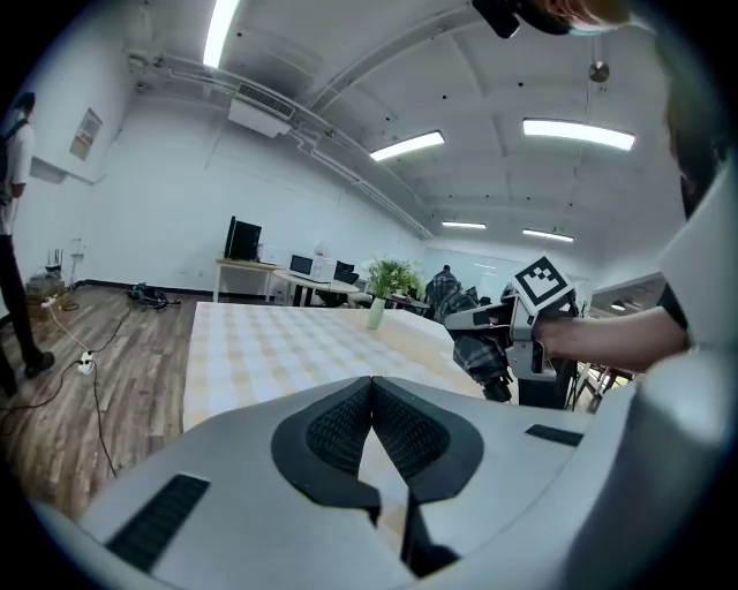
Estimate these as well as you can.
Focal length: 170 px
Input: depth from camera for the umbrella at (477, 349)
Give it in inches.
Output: 7.6
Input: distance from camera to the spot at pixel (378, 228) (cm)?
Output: 337.0
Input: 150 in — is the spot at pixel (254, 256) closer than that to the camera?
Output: Yes.
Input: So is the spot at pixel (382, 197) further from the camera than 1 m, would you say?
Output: Yes.
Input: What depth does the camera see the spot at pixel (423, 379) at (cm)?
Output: 29.4
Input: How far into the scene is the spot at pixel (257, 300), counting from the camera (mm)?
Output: 2279
